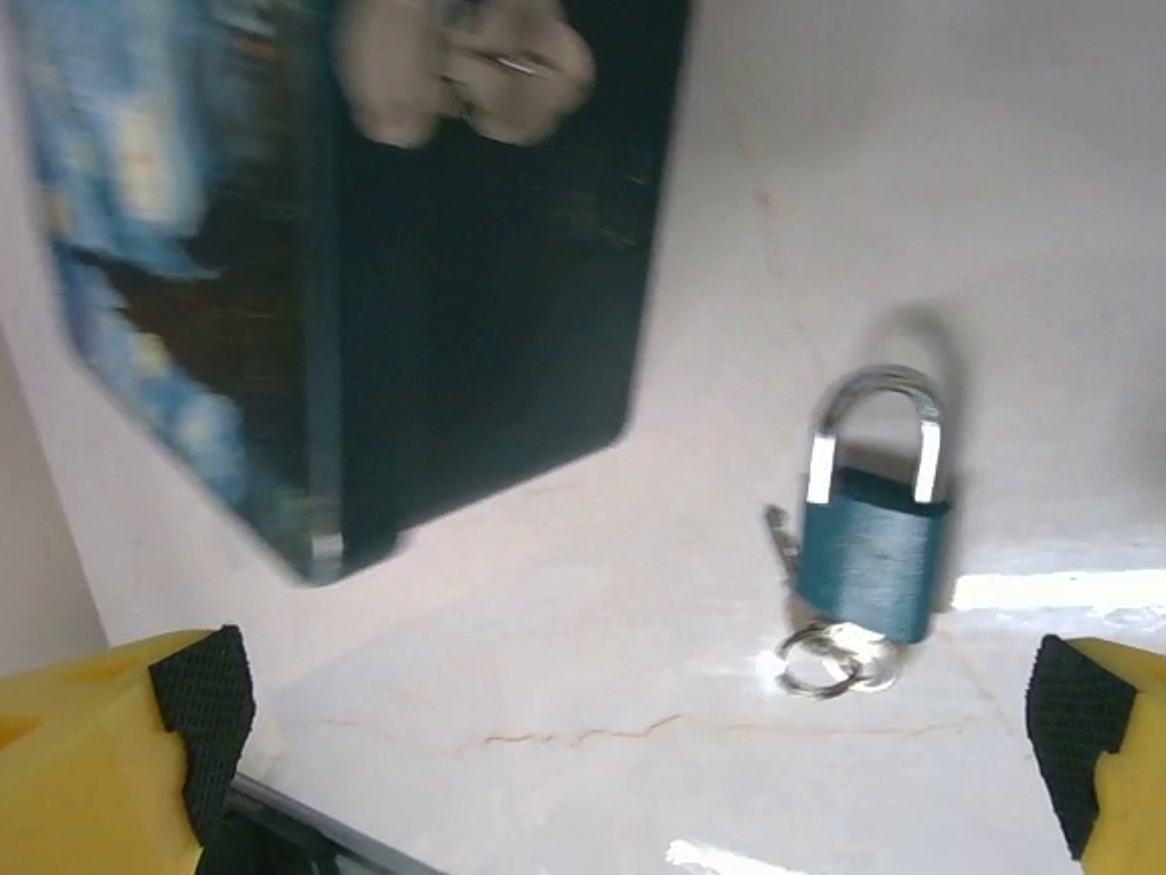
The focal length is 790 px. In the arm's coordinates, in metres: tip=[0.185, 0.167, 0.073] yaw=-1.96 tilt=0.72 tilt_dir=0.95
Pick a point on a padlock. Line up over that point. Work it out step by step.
Padlock: at (876, 542)
Going straight down, the gripper lands at: (855, 512)
Offset right in the image ≈ 0.004 m
Offset up in the image ≈ -0.005 m
Image right, in the arm's axes = (cos(yaw), sin(yaw)) = (cos(-1.96), sin(-1.96)) = (-0.379, -0.925)
Image up, in the arm's axes = (-sin(yaw), cos(yaw)) = (0.925, -0.379)
Move = offset right × image right + offset up × image up = 0.004 × (-0.379, -0.925) + (-0.005) × (0.925, -0.379) = (-0.006, -0.002) m
Target = tip + move = (0.185, 0.167) + (-0.006, -0.002) = (0.179, 0.165) m
Distance to move = √((-0.006)² + (-0.002)²) = 0.006 m
Lined up to begin with (within 0.02 m)? 0.006 < 0.02, so yes
